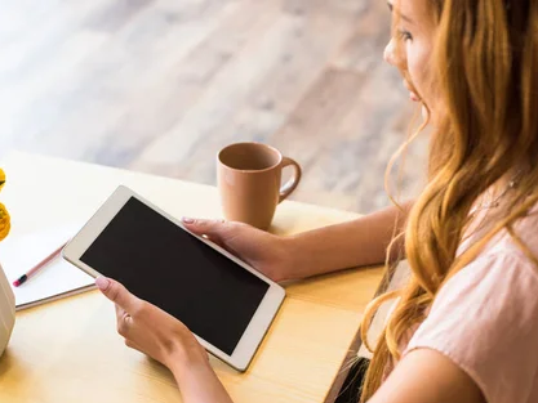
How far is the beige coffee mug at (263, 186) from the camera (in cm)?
117.8
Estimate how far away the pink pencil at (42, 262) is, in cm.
113.9
